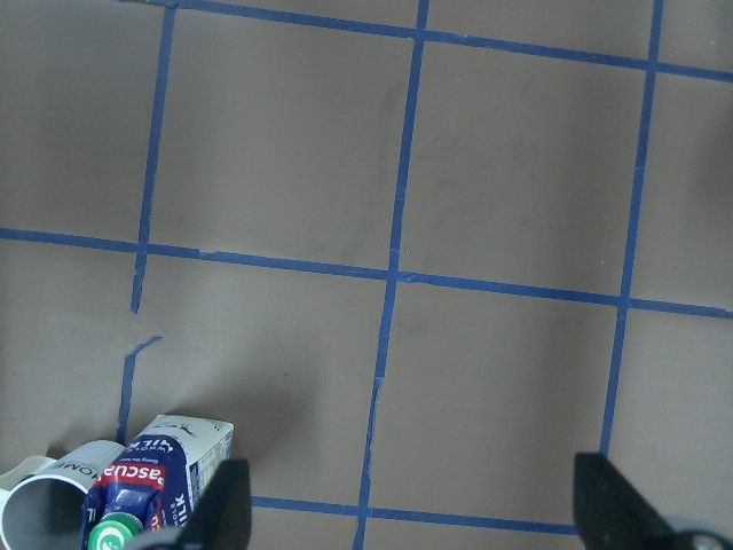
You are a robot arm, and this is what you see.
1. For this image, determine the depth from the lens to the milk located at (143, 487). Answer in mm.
361
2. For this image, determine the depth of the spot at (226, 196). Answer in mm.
523
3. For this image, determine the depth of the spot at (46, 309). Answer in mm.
519
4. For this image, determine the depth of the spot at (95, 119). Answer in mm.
514
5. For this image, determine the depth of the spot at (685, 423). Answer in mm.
552
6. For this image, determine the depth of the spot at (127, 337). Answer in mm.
523
